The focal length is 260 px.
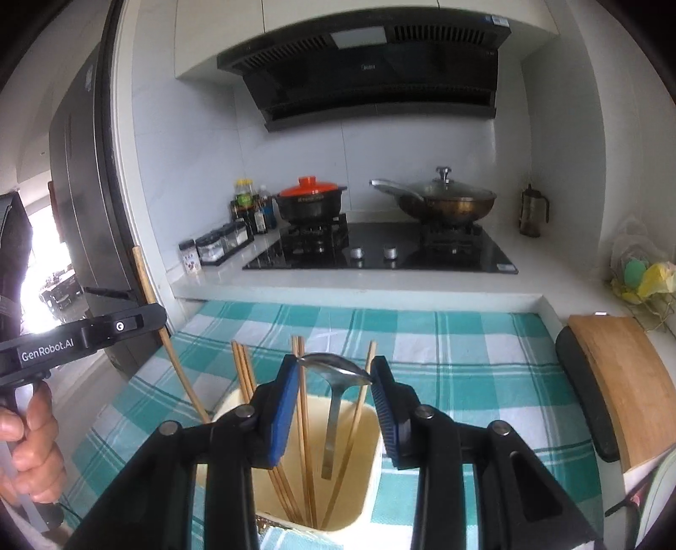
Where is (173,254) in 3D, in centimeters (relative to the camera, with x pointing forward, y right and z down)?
(73.9, -53.1, -12.7)

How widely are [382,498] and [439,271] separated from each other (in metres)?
0.50

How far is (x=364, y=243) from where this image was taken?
31.23 inches

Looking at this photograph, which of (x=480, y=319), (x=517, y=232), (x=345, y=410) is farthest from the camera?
(x=517, y=232)

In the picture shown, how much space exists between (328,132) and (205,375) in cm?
96.6

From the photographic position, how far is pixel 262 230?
3.487 ft

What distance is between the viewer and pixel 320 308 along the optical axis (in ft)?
1.94

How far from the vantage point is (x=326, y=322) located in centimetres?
55.2

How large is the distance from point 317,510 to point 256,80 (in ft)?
3.73

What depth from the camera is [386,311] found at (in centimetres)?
54.9

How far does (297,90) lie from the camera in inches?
28.13

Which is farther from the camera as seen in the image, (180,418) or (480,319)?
(480,319)

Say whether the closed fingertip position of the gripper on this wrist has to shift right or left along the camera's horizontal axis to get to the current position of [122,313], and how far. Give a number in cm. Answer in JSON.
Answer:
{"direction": "left", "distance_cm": 13.6}

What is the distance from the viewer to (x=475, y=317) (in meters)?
0.49

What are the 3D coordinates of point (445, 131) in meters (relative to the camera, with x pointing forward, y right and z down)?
(0.788, 0.430, -0.616)

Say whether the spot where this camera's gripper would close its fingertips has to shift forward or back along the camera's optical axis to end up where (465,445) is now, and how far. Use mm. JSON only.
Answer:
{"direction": "back", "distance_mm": 68}

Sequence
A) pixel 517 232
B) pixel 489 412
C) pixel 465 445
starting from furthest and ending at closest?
pixel 517 232
pixel 489 412
pixel 465 445

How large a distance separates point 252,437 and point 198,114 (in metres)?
1.10

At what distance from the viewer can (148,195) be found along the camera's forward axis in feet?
1.98

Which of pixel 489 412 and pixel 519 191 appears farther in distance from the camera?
pixel 519 191

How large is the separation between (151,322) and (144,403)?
15.42 inches

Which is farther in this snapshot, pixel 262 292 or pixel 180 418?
pixel 262 292

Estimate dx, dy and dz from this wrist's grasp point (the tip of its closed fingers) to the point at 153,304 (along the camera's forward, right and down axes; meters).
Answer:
(0.019, -0.126, -0.028)

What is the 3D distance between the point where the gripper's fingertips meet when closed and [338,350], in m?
0.35

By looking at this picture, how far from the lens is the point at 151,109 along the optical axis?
20.18 inches

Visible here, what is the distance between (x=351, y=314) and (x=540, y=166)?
90.9 cm

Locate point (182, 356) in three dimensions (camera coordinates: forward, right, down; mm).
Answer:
(500, -340, 144)
